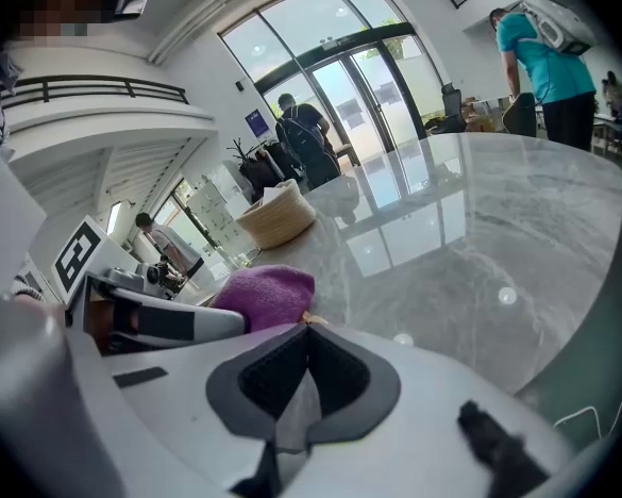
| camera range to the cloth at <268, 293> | 12 centimeters |
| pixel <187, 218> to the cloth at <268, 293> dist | 495 centimeters |
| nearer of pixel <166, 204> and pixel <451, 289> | Pixel <451, 289> |
